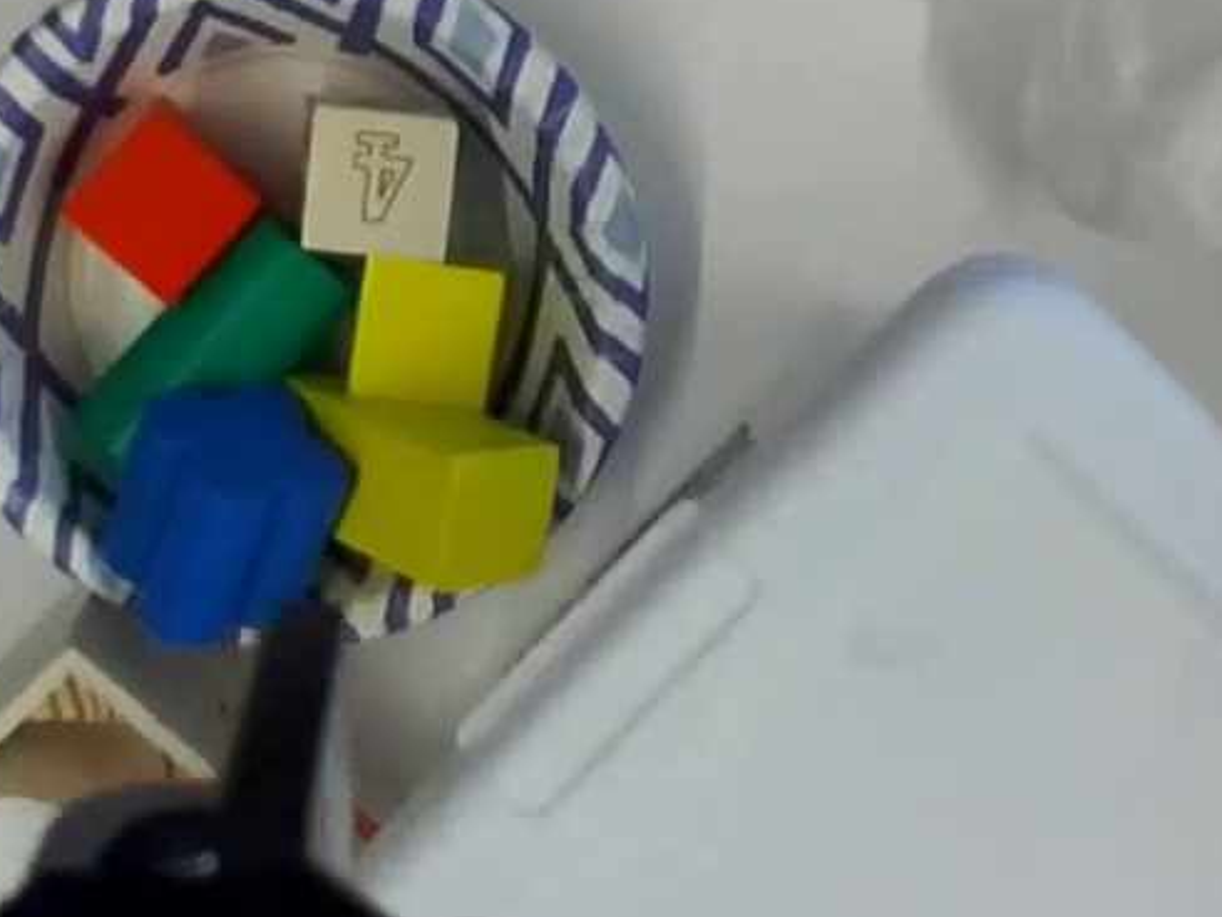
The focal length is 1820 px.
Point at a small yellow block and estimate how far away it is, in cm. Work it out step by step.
Location: (428, 334)
Opposite edges: (416, 404), (435, 261)
Size in pixels = sqrt((435 - 416)^2 + (404 - 261)^2) = 144 px
Actual size: about 3.2 cm
Distance from the camera = focal length * actual size / size in pixels = 1820 * 3.2 / 144 = 40.4 cm
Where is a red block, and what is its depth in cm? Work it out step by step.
Location: (162, 197)
Opposite edges: (102, 155), (219, 258)
Size in pixels = sqrt((219 - 102)^2 + (258 - 155)^2) = 156 px
Actual size: about 3.4 cm
Distance from the camera = focal length * actual size / size in pixels = 1820 * 3.4 / 156 = 39.7 cm
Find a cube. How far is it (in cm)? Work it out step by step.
Location: (381, 177)
Opposite edges: (306, 176), (454, 190)
Size in pixels = sqrt((454 - 306)^2 + (190 - 176)^2) = 149 px
Actual size: about 3.3 cm
Distance from the camera = focal length * actual size / size in pixels = 1820 * 3.3 / 149 = 40.3 cm
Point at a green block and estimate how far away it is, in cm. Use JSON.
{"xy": [212, 341], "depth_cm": 40.0}
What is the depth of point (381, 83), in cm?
41.1
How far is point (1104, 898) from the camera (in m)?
0.339
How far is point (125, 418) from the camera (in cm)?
40.2
